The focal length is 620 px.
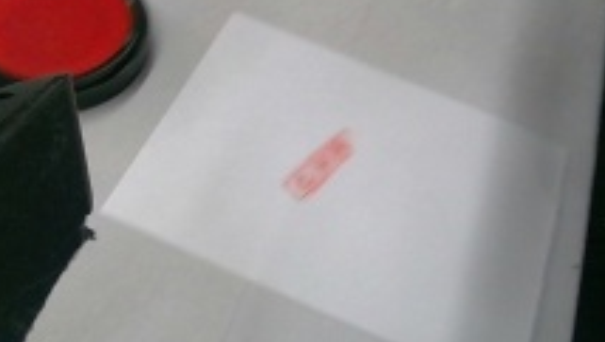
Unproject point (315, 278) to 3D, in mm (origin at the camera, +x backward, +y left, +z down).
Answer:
(-206, -4, 36)

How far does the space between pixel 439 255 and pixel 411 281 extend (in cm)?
1.5

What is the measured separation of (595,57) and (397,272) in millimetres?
150

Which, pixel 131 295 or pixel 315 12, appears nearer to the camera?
pixel 131 295

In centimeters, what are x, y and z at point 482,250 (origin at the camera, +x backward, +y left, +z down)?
(-22.0, -6.5, 2.8)

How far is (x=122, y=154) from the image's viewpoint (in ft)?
0.719

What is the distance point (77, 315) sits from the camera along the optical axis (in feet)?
0.621

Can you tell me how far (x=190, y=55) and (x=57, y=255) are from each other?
0.564 feet

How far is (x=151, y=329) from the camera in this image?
0.190m

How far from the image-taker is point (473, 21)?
0.278 meters

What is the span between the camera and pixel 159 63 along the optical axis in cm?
24.1

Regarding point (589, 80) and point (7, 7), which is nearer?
point (7, 7)

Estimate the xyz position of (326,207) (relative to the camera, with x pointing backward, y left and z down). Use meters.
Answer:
(-0.220, -0.009, 0.013)

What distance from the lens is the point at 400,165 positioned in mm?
233

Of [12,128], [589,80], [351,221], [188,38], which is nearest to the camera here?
[12,128]

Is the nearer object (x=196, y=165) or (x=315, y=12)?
(x=196, y=165)

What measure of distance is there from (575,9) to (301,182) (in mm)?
171

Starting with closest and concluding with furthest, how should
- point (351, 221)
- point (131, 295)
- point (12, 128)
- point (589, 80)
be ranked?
point (12, 128), point (131, 295), point (351, 221), point (589, 80)

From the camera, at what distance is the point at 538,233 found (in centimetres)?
22.7

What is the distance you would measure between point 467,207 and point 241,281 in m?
0.088

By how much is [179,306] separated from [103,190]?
0.049 meters

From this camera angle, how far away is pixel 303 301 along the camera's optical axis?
202mm

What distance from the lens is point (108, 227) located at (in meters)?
0.205
